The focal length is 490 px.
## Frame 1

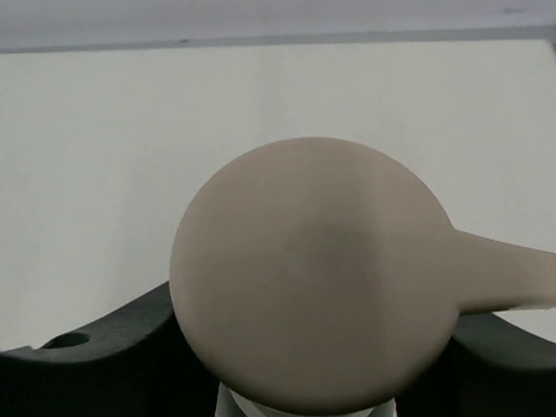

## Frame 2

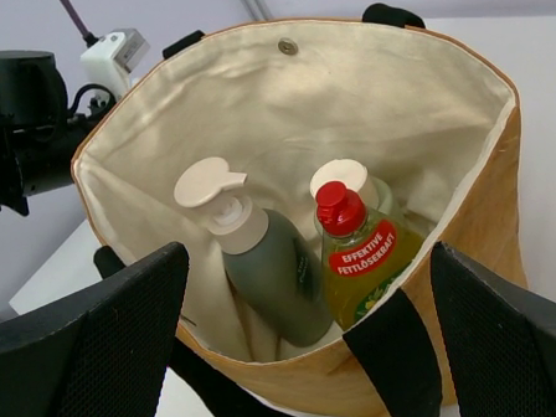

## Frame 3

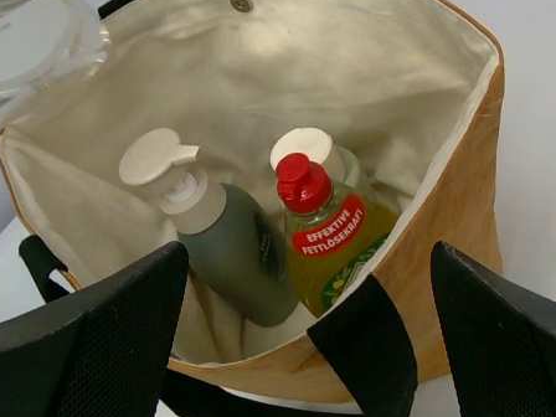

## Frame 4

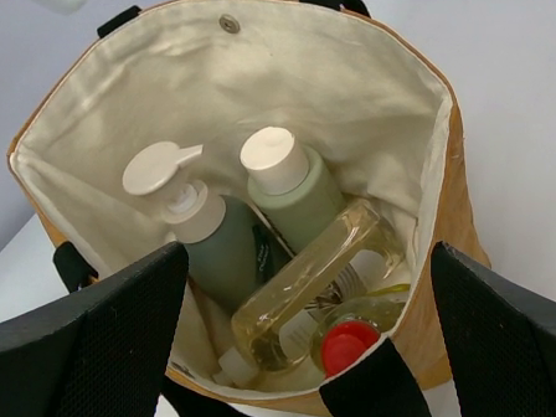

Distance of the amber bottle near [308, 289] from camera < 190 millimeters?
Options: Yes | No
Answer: No
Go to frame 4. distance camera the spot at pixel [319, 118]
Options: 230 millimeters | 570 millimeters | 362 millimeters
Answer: 362 millimeters
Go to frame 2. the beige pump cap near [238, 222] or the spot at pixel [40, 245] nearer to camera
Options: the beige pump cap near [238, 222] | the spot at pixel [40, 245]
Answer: the beige pump cap near [238, 222]
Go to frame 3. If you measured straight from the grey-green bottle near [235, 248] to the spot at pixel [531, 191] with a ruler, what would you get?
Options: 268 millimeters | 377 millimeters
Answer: 268 millimeters
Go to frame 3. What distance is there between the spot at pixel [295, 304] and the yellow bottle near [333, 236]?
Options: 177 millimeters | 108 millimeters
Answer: 177 millimeters
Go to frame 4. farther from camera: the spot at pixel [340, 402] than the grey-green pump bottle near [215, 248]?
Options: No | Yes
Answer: No
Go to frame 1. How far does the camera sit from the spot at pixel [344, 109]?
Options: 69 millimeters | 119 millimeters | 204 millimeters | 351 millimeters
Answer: 351 millimeters
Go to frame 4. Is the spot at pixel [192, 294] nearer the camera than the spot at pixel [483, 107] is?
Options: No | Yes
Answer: Yes
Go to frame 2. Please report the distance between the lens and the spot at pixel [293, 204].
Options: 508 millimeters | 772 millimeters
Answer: 508 millimeters
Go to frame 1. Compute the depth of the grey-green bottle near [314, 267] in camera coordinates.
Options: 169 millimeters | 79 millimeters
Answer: 79 millimeters
